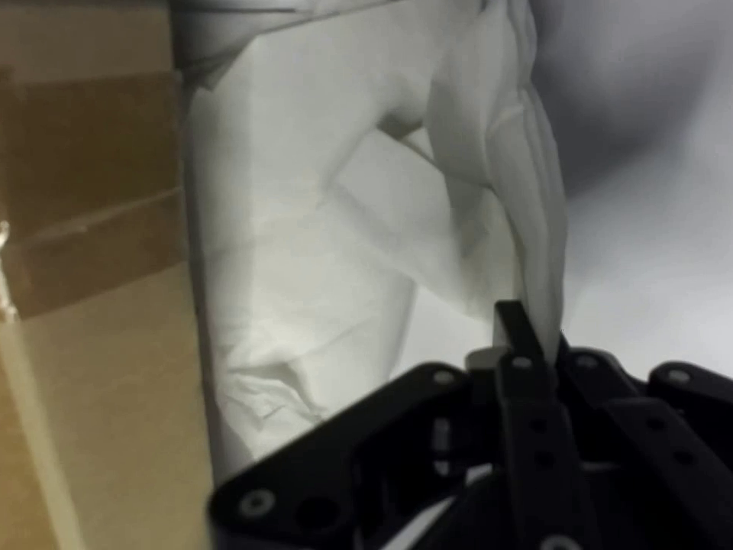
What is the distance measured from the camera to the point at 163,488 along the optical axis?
174 mm

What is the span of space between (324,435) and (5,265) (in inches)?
2.76

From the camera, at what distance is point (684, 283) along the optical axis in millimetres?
185

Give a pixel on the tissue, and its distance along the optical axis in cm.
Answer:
(321, 198), 16.4 cm

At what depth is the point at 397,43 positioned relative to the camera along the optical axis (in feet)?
0.473

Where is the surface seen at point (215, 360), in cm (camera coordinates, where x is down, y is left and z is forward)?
(2.8, 4.9, 18.9)

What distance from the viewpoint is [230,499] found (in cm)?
8.8

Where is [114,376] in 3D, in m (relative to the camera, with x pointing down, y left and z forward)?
(0.025, 0.062, 0.145)

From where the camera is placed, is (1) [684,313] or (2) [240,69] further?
(1) [684,313]

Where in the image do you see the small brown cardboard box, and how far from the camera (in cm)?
[76,366], 13.6 cm

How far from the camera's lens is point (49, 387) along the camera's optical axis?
0.437ft

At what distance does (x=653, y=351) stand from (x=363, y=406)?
0.142 meters

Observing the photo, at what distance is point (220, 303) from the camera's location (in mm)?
179

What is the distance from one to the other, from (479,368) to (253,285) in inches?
3.09

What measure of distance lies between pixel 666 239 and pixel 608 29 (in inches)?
2.84

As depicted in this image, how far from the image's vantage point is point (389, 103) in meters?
0.152

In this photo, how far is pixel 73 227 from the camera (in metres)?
0.121

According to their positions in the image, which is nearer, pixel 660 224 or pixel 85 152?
pixel 85 152

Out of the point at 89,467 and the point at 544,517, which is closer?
the point at 544,517
